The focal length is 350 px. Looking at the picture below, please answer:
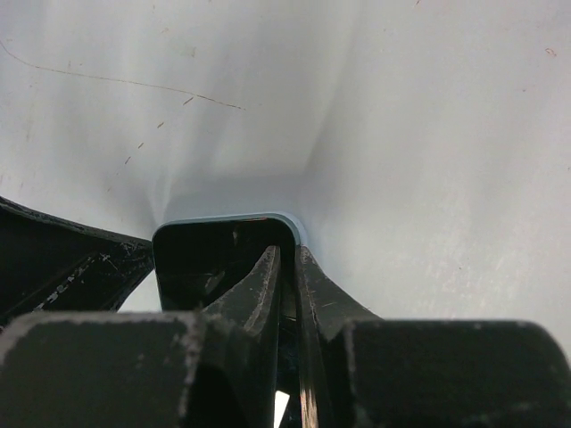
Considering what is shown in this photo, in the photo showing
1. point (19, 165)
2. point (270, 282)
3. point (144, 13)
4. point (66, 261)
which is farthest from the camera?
point (19, 165)

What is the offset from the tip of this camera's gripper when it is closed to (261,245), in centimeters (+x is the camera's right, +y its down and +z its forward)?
(-1.1, -0.4, 0.9)

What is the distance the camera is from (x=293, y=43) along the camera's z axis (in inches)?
6.56

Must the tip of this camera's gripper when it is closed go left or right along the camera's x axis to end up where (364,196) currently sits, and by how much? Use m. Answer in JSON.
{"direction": "right", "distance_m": 0.037}

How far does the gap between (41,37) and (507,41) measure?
23.8cm

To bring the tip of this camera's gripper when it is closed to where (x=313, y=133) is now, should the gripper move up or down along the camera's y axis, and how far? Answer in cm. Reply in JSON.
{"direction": "up", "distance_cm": 5.7}

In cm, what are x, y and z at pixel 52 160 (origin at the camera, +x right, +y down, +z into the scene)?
(-13.6, -3.2, 19.7)

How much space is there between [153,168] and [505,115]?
0.172 meters

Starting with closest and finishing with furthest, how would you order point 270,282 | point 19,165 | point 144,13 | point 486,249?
point 270,282 → point 486,249 → point 144,13 → point 19,165

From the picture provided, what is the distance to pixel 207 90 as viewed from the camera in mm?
177

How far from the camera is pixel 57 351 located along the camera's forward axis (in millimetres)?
33

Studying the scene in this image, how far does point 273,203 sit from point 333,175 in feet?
0.107

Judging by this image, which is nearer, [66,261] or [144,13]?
[66,261]

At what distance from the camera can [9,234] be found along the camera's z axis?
11.6cm

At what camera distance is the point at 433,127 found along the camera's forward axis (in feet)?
0.515

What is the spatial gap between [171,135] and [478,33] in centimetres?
15.2

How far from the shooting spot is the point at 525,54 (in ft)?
0.484

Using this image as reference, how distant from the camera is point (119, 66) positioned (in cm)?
18.5

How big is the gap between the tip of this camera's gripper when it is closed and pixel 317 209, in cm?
3.2

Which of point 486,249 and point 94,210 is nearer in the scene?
point 486,249

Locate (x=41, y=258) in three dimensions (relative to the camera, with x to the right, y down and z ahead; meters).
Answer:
(-0.090, 0.015, 0.125)

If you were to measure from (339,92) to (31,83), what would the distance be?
0.570 ft

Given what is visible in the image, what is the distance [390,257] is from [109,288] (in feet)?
0.416

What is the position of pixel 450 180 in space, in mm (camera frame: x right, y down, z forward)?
(73, -16, 157)

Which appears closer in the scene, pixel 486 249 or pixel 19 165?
pixel 486 249

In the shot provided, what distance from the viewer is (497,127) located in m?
0.152

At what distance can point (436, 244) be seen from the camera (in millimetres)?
160
